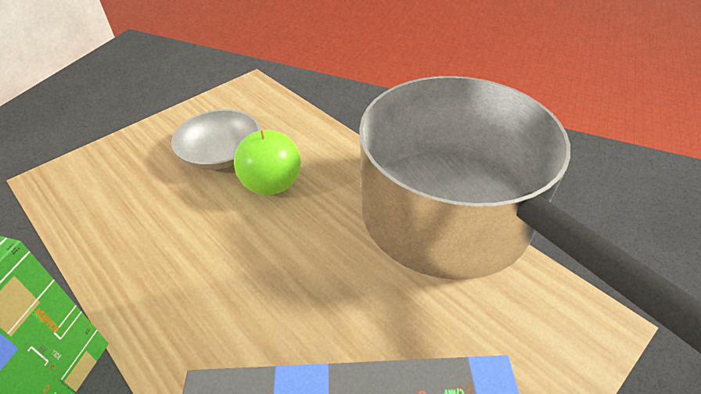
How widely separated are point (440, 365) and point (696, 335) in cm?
13.0

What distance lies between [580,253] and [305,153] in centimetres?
30.4

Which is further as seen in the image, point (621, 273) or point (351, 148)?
point (351, 148)

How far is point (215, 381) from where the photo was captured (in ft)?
0.767

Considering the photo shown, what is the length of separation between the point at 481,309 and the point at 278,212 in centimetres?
20.6

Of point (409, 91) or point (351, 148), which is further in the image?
point (351, 148)

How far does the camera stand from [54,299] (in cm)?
28.9

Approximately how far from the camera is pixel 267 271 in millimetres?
394

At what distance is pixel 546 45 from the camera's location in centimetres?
220.3

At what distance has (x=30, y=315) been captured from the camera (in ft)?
0.898

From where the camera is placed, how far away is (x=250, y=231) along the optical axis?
426 millimetres

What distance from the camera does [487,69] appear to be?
205.4cm

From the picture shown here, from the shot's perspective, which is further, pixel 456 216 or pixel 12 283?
pixel 456 216

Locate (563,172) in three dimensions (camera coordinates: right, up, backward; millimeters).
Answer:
(160, 18, -339)

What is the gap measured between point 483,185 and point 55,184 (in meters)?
0.443

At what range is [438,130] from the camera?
474 mm

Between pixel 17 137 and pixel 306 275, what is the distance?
40.2cm

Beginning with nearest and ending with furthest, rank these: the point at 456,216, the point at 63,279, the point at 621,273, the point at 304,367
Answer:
1. the point at 304,367
2. the point at 621,273
3. the point at 456,216
4. the point at 63,279

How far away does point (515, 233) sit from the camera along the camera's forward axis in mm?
351

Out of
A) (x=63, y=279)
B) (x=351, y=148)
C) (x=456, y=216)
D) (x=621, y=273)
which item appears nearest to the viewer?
(x=621, y=273)

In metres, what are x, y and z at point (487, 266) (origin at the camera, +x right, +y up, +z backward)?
(0.114, -0.058, -0.377)

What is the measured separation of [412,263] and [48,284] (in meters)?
0.263

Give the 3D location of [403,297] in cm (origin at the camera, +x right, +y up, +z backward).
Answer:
(4.4, -8.3, -37.5)
